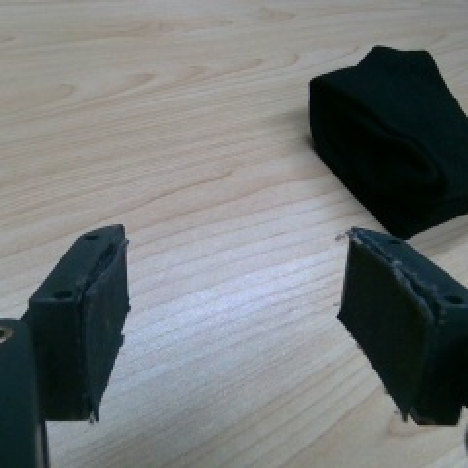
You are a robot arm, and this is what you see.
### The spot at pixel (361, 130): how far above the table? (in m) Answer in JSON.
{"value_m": 0.028}

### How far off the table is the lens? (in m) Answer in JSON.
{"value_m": 0.136}

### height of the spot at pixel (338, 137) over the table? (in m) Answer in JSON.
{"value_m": 0.016}

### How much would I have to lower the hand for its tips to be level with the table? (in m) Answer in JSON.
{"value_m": 0.048}

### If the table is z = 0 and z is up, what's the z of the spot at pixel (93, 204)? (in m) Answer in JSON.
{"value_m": 0.000}

